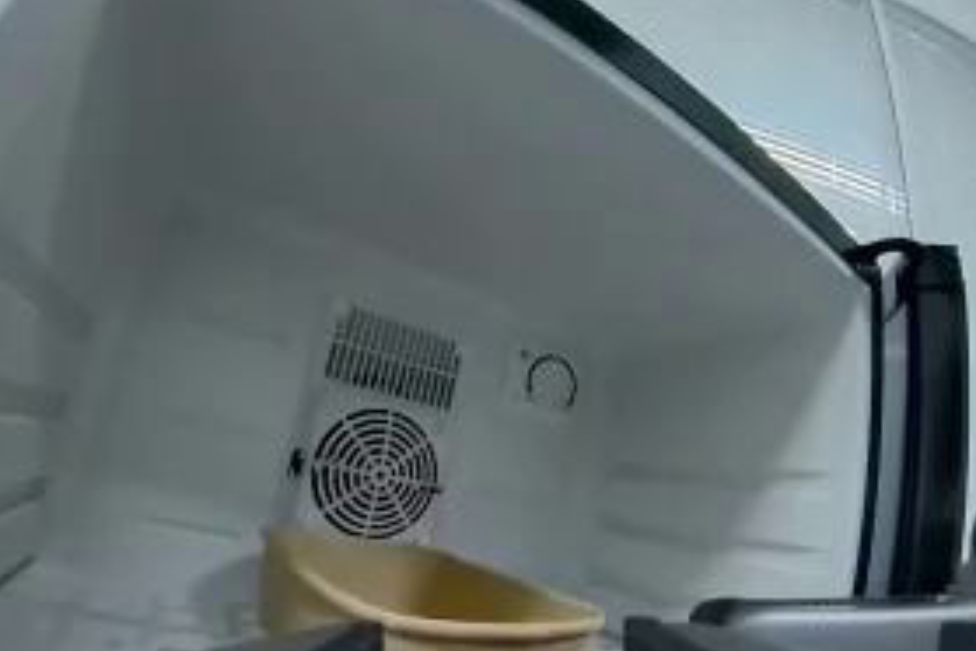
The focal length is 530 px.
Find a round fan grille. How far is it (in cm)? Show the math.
Pixel: (372, 474)
Opposite edges: (309, 474), (435, 474)
Apparent span = 435 − 309 = 126 px
True span ≈ 7.9 cm
Depth = focal length × true span / apparent span = 530 × 7.9 / 126 = 33.2 cm
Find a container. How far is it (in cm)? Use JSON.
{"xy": [481, 649], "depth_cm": 16.0}
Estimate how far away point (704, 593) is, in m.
0.297
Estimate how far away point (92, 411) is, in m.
0.240
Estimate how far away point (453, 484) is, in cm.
35.4
